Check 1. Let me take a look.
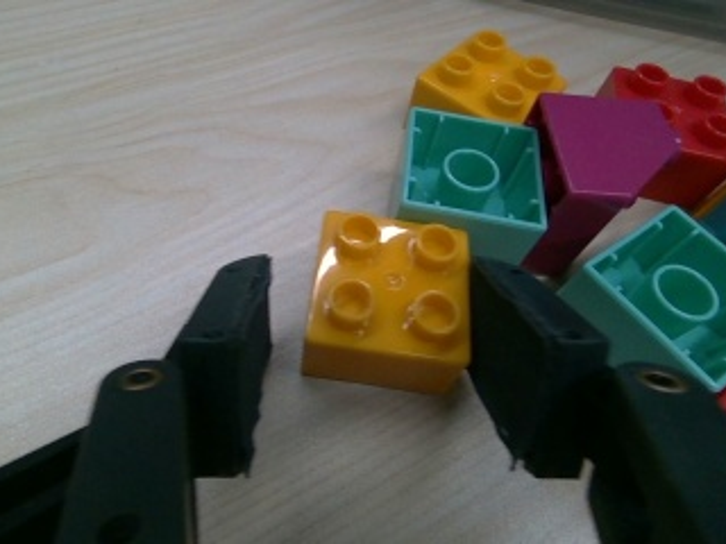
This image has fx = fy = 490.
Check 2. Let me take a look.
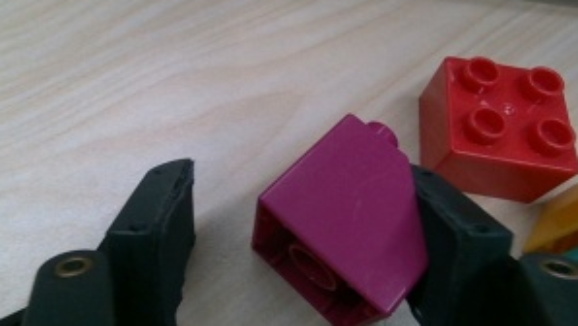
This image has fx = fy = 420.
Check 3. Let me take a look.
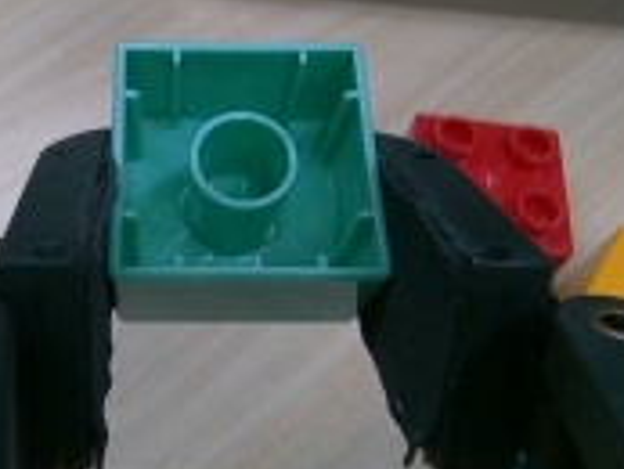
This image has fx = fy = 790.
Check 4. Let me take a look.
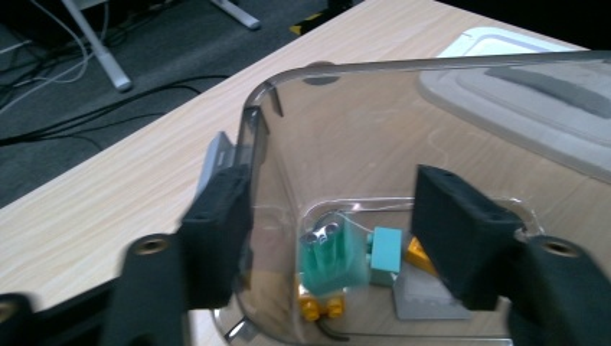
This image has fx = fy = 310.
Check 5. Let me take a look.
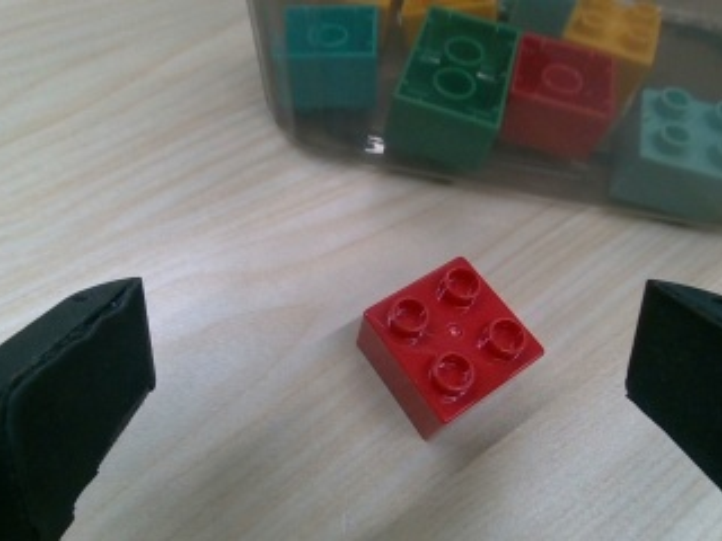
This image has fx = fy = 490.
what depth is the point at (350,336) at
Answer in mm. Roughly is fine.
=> 135 millimetres
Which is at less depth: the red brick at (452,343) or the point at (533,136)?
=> The red brick at (452,343)
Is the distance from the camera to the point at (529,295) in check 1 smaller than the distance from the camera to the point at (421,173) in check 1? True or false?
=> True
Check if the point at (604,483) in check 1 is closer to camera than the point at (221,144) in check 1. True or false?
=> True
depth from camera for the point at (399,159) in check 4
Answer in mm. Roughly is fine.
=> 246 millimetres
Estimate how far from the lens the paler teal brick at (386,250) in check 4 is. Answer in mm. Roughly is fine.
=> 216 millimetres
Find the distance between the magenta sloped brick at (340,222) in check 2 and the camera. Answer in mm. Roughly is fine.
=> 77 millimetres
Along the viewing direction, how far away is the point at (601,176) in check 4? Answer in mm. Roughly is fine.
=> 258 millimetres
